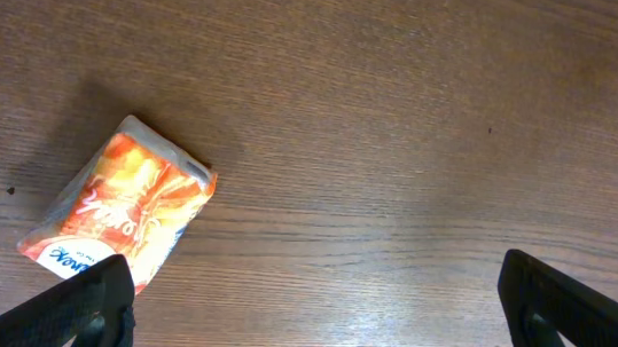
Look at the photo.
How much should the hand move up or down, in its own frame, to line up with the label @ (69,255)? 1.8 inches down.
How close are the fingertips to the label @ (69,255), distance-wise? 5.1 inches.
